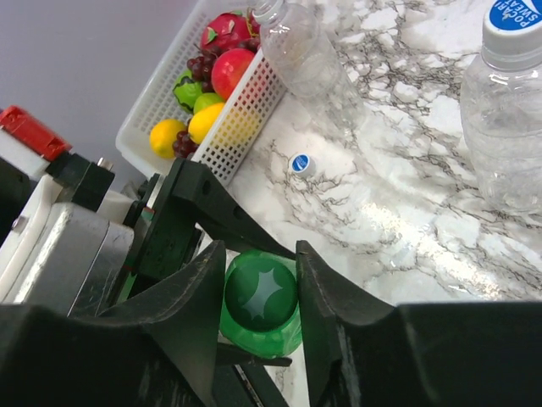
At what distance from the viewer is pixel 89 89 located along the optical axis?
1.939 ft

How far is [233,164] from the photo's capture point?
1.696 feet

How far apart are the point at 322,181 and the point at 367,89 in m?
0.141

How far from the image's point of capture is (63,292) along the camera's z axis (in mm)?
96

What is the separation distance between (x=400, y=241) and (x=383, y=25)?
324 millimetres

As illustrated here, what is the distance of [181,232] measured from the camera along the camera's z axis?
0.607 ft

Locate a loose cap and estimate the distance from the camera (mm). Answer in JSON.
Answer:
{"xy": [300, 164], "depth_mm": 450}

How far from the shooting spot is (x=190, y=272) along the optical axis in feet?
0.344

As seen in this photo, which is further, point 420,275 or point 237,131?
point 237,131

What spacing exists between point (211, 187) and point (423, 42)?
39.3 centimetres

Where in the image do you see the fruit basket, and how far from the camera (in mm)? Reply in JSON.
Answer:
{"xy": [242, 118], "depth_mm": 482}

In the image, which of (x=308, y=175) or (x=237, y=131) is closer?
(x=308, y=175)

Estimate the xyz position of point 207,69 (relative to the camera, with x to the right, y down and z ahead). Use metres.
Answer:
(-0.104, -0.215, 0.528)

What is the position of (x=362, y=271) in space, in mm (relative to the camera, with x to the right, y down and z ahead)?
(98, 73, 365)

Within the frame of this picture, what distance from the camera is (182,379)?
7.9cm

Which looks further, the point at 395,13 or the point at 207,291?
the point at 395,13

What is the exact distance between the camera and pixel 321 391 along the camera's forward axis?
0.242ft

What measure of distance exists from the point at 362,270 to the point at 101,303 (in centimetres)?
30.5

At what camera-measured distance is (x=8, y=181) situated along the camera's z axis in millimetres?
157

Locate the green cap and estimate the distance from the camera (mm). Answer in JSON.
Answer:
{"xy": [262, 299], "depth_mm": 128}
